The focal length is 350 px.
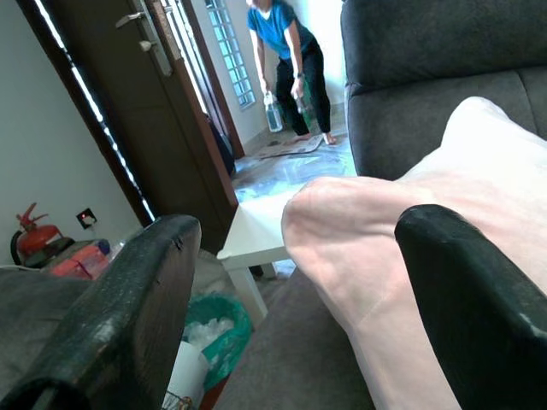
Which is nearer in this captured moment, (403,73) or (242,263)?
(403,73)

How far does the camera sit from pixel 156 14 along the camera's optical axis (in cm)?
101.5

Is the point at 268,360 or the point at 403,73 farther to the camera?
the point at 403,73

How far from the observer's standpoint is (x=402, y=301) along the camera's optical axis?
0.805 feet

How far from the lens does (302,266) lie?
11.90 inches

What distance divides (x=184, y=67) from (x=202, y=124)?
180 mm

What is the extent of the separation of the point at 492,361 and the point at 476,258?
1.9cm

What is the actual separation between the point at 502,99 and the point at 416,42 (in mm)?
159

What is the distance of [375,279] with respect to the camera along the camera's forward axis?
261mm

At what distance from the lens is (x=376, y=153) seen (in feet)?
2.06

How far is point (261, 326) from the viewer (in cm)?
44.5

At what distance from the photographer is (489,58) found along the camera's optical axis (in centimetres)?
52.7

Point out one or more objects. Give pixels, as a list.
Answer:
- person (285, 65)

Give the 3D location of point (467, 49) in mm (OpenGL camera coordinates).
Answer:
(296, 235, -529)

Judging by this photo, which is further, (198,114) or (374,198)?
(198,114)

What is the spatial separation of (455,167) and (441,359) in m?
0.27

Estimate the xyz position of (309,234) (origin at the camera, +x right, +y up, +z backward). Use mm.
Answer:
(30, -29, -305)

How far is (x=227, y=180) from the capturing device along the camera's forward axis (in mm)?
1246
